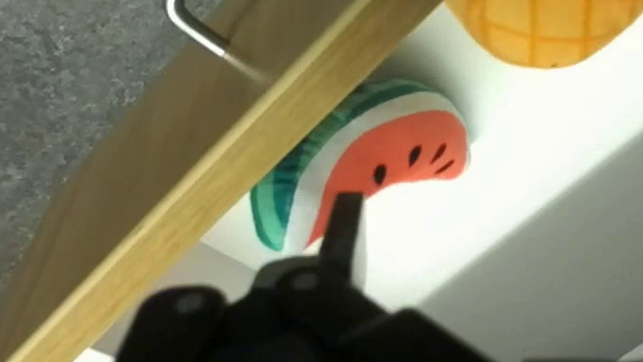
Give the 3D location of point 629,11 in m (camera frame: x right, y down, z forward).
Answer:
(0.110, -0.061, 0.220)

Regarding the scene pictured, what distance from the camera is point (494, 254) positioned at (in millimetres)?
414

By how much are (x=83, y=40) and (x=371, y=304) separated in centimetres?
114.8

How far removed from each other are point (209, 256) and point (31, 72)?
0.933 meters

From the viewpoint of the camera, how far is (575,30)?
0.224 metres

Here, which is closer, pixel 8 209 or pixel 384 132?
pixel 384 132

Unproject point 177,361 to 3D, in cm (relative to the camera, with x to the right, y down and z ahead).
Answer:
(-2.0, 2.6, 10.0)

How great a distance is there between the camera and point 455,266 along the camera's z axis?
0.418m

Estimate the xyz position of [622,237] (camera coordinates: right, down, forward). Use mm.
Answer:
(192, 37, 403)

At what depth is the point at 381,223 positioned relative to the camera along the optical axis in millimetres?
395

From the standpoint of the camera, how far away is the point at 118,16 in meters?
1.125

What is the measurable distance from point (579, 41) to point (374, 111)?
0.095m

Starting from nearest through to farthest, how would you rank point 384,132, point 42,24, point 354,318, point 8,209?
1. point 354,318
2. point 384,132
3. point 42,24
4. point 8,209

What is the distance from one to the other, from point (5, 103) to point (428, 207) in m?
1.049

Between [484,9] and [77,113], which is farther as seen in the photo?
[77,113]

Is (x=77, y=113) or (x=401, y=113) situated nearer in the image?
(x=401, y=113)

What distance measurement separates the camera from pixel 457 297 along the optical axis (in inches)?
17.12

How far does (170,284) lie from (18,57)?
37.42 inches

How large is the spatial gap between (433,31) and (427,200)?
112 millimetres

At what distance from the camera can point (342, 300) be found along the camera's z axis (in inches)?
4.41

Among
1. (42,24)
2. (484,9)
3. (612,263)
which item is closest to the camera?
(484,9)

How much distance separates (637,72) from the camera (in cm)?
33.6

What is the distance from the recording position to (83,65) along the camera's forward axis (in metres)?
1.183
